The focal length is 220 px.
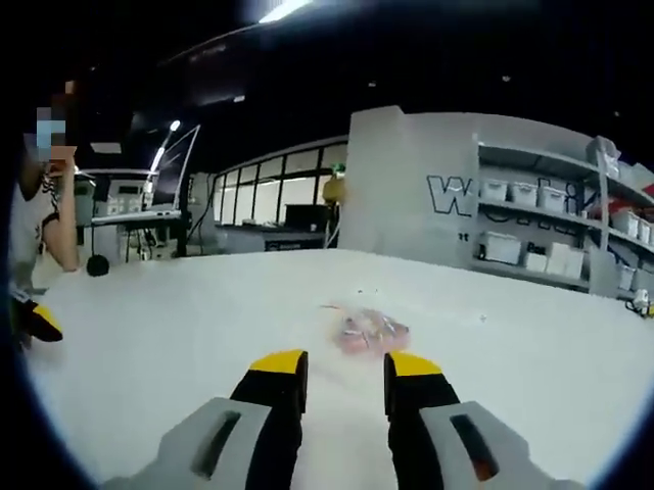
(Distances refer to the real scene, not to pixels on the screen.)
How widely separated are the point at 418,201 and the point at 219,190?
16.649 ft

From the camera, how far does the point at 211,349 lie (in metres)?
0.168

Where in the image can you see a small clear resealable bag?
(373,331)

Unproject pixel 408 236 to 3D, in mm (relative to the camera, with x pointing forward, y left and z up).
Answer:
(2556, -854, 219)

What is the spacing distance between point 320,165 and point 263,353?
13.289ft

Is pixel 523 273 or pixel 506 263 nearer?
pixel 523 273

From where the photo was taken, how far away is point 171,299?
0.251m

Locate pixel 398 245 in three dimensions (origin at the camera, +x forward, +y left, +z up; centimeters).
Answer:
(262.2, -73.8, 10.7)

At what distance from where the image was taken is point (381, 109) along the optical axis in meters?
2.490

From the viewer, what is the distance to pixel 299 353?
101mm

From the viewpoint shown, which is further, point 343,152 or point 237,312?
point 343,152

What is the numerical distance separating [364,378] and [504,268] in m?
2.099

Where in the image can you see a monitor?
(157, 199)

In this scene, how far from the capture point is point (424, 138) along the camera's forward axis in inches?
91.97

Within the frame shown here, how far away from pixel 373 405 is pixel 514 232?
2684 millimetres

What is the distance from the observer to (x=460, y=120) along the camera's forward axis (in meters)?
2.062

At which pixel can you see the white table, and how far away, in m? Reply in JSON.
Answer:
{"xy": [184, 337], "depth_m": 0.173}

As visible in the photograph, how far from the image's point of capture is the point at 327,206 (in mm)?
2638

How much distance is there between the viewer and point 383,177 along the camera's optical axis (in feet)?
8.572

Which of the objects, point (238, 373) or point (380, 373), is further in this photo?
point (380, 373)
